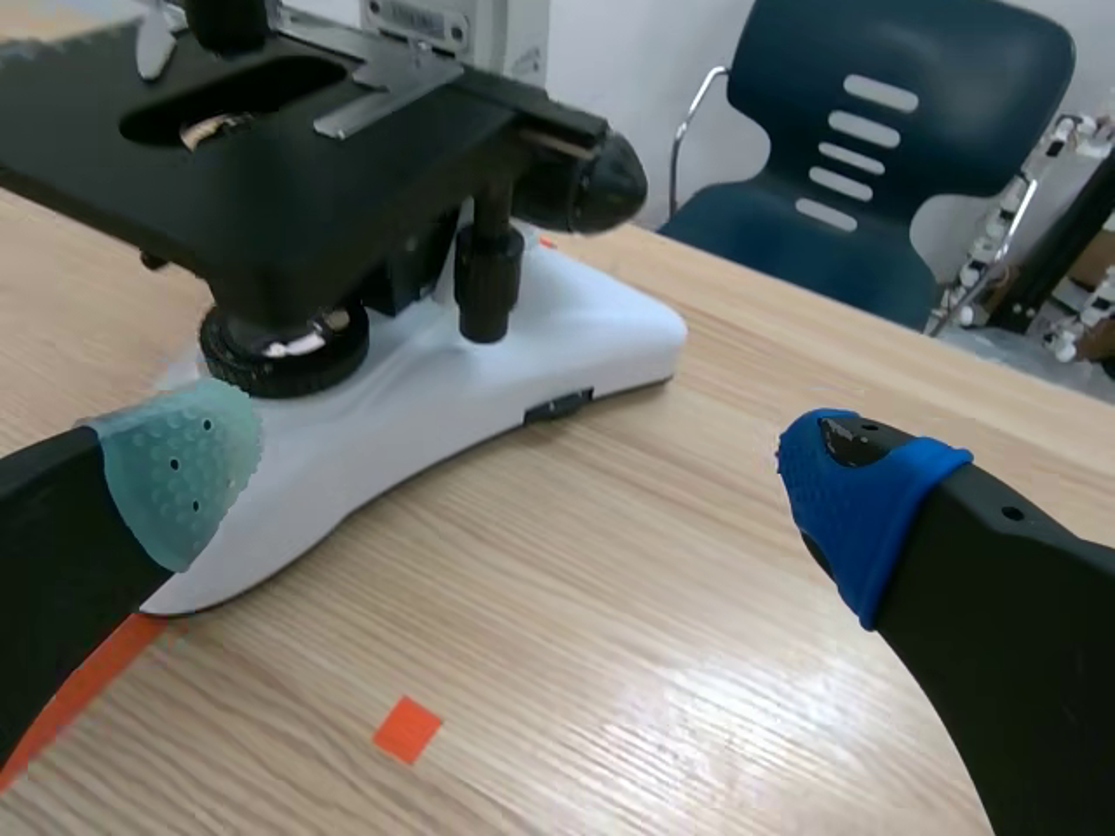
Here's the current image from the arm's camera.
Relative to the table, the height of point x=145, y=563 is 183 millimetres.
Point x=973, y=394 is 0 millimetres above the table.
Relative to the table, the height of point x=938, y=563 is 206 millimetres.
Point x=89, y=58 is 178 millimetres above the table.
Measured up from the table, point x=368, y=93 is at 177 millimetres.
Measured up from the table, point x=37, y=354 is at 0 millimetres.
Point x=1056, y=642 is 216 millimetres above the table.
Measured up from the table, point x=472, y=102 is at 177 millimetres.
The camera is 273 millimetres above the table.
